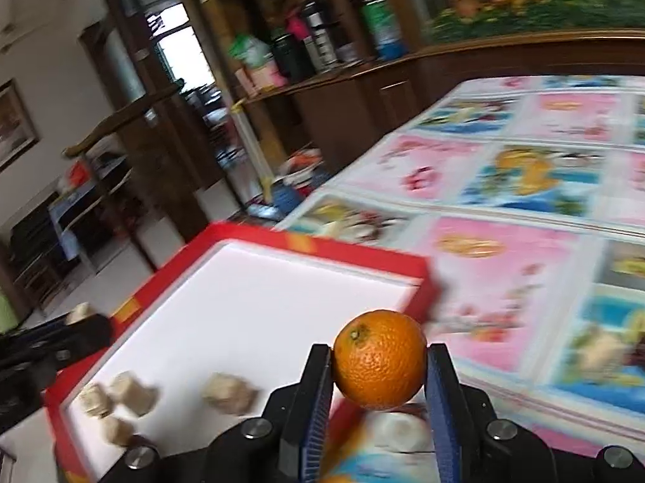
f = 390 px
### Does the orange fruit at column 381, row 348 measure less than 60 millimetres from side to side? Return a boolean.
true

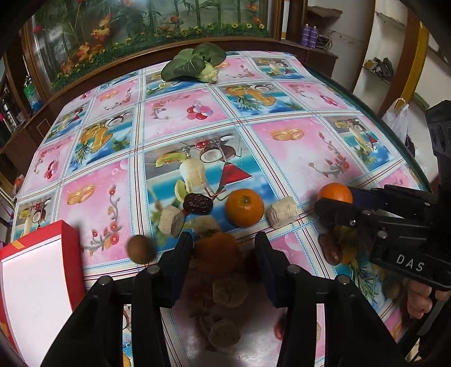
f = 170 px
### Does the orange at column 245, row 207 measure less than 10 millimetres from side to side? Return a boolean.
false

